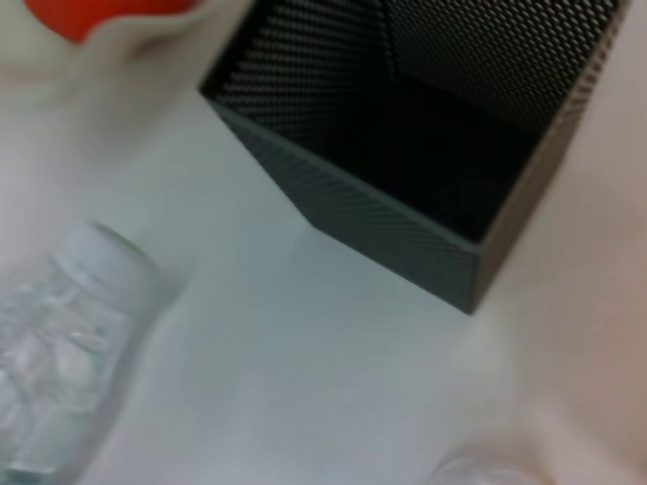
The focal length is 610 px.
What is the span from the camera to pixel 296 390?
22.7 centimetres

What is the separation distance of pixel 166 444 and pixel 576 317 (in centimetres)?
15.6

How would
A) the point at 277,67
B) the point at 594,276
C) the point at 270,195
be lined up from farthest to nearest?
the point at 270,195, the point at 594,276, the point at 277,67

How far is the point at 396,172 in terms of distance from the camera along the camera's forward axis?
0.782 feet

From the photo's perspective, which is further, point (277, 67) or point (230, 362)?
point (230, 362)

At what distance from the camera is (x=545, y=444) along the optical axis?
0.679 feet

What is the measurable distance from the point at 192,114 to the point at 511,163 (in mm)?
134

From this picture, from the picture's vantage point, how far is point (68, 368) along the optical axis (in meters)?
0.25

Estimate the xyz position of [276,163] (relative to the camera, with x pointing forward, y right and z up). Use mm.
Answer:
(161, -14, 21)

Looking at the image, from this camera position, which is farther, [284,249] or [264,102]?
[284,249]

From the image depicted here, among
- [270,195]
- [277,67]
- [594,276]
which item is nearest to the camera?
[277,67]

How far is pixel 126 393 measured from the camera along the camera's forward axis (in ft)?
0.79

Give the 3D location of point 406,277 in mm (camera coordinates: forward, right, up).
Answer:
(224, 28, -12)

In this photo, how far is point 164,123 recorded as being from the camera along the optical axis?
0.27 metres

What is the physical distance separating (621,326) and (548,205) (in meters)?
0.05

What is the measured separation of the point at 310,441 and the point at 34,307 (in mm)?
128

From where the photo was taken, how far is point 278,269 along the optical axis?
0.786ft

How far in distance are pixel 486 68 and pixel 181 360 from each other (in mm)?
155

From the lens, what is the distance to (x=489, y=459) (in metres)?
0.21

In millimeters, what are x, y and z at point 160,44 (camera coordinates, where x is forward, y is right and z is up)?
(276, -76, 89)

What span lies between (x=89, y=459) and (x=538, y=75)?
0.21 m

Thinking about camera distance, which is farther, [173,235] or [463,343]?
[173,235]

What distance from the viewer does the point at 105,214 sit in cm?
26.0
